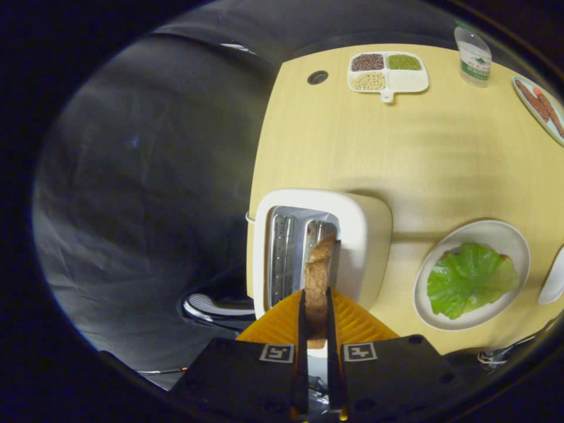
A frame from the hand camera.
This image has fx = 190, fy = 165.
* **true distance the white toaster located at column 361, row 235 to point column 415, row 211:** 0.175 metres
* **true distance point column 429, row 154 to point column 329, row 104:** 0.235 metres
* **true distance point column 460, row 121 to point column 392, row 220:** 0.241 metres
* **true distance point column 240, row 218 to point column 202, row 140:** 0.361 metres
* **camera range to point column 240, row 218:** 0.731 metres
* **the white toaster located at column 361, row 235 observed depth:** 0.139 metres
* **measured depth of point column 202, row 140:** 0.517 metres
